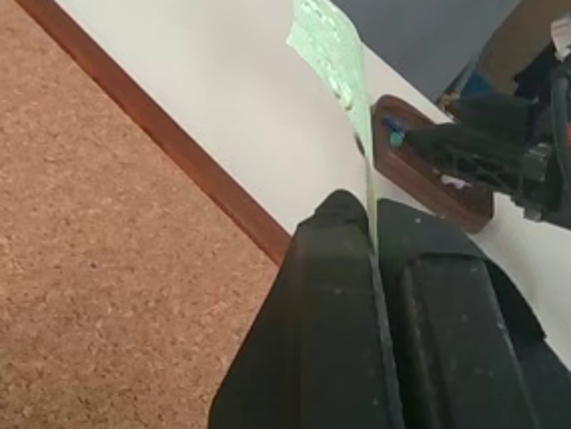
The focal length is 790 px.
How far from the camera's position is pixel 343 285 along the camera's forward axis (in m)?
0.072

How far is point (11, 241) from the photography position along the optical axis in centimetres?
21.9

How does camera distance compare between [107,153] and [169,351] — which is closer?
[169,351]

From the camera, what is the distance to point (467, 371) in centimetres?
6.4

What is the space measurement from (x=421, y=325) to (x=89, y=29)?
1.029 ft

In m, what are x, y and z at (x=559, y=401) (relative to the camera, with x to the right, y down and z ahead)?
(0.022, 0.015, 0.064)

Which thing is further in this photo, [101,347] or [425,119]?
[425,119]

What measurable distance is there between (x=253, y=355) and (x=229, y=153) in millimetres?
272

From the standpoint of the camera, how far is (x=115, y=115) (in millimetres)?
295

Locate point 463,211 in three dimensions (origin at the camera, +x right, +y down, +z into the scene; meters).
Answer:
(0.095, -0.002, 0.420)

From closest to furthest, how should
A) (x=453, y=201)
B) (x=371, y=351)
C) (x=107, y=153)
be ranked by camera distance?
(x=371, y=351) → (x=107, y=153) → (x=453, y=201)

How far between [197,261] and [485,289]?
0.195m

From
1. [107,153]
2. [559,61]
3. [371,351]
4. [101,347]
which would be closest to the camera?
[371,351]

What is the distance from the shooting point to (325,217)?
0.088 metres

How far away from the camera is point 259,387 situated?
68 mm

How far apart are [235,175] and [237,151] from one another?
0.75 inches

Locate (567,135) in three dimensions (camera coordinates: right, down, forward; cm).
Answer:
(12.1, -3.4, 33.4)

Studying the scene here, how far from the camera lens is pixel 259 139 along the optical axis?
36.3 cm

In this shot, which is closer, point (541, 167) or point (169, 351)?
point (169, 351)

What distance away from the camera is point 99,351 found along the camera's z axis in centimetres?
21.0

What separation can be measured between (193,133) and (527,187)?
154 mm

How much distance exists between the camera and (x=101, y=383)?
20.3 centimetres
